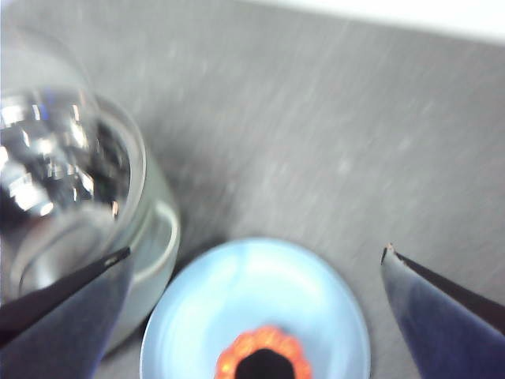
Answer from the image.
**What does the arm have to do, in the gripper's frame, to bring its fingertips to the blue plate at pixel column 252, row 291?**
Left by 0.6 centimeters, down by 15.8 centimeters, forward by 18.5 centimeters

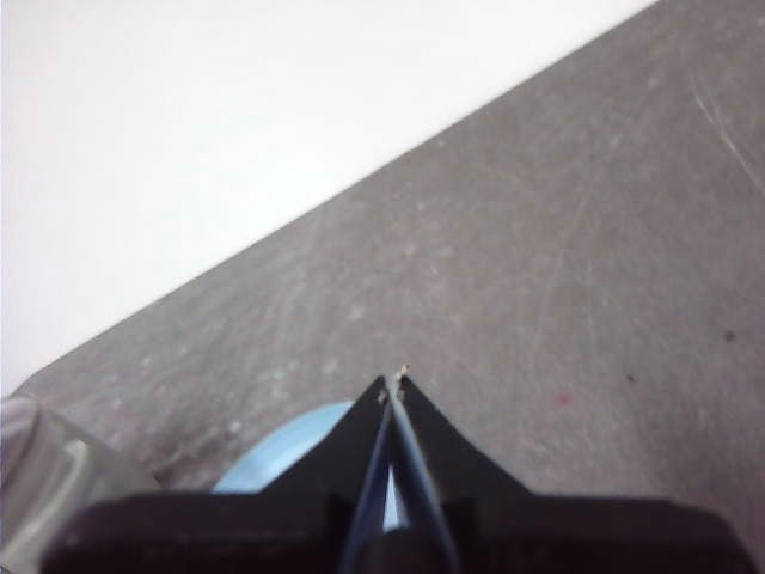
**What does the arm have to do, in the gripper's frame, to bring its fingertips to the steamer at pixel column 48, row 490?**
Left by 19.5 centimeters, down by 14.7 centimeters, forward by 12.8 centimeters

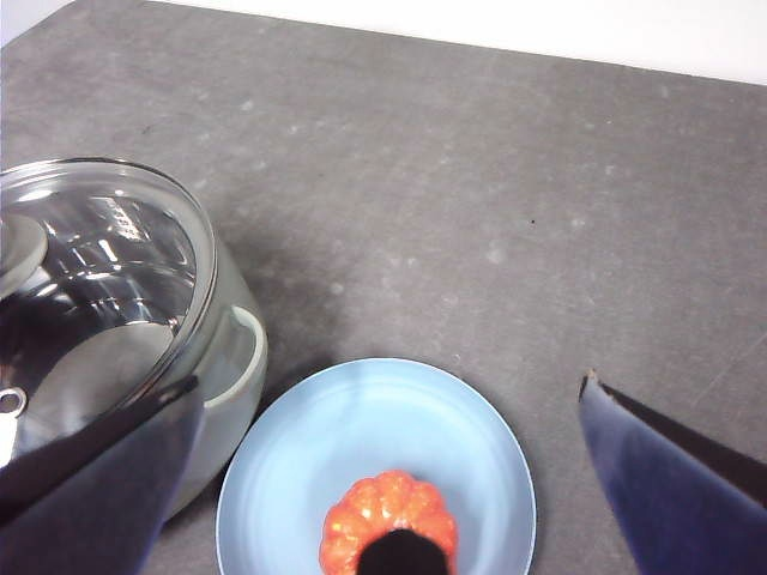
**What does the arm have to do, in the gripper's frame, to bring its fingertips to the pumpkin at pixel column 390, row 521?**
Left by 0.1 centimeters, down by 15.9 centimeters, forward by 11.8 centimeters

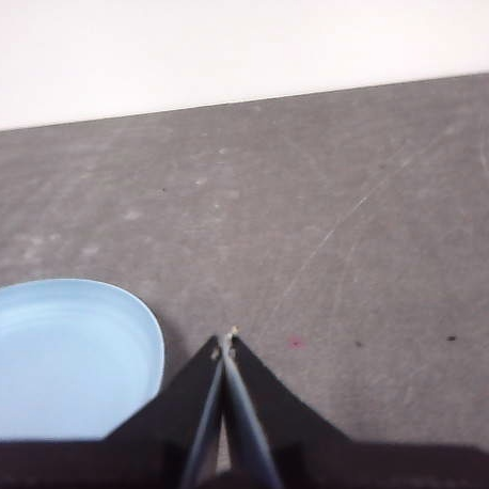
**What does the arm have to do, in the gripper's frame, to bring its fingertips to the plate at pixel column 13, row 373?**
Left by 13.6 centimeters, down by 11.2 centimeters, forward by 14.9 centimeters

